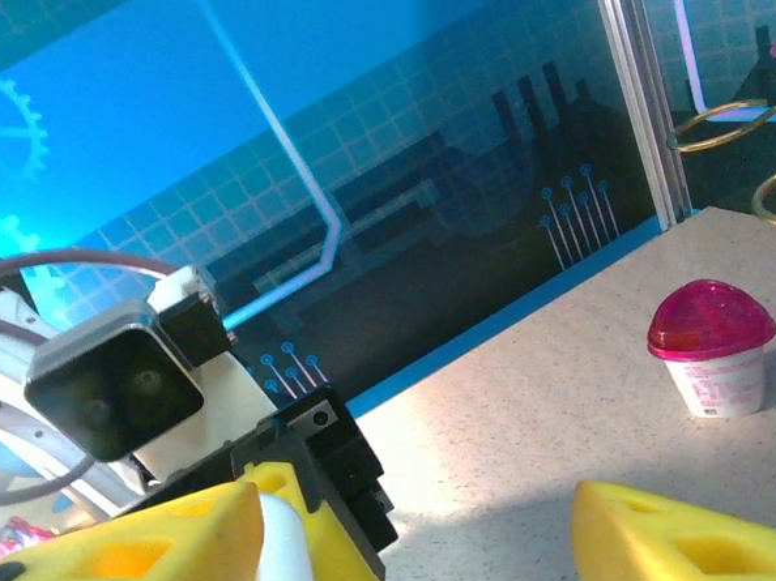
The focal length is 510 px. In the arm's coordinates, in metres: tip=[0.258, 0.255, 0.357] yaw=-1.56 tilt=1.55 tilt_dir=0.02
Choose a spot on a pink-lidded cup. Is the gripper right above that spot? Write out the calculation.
Pink-lidded cup: at (710, 333)
Where the gripper would land: below the picture
Offset right in the picture ≈ 0.173 m
Offset up in the picture ≈ 0.315 m
Picture right, in the arm's axes = (cos(yaw), sin(yaw)) = (cos(-1.56), sin(-1.56)) = (0.011, -1.000)
Picture up, in the arm's axes = (-sin(yaw), cos(yaw)) = (1.000, 0.011)
Move = offset right × picture right + offset up × picture up = 0.173 × (0.011, -1.000) + 0.315 × (1.000, 0.011) = (0.317, -0.170) m
Target = tip + move = (0.258, 0.255) + (0.317, -0.170) = (0.575, 0.085) m
Distance to move = √(0.317² + (-0.170)²) = 0.360 m
Lined up (within 0.02 m)? 0.360 ≥ 0.02, so no
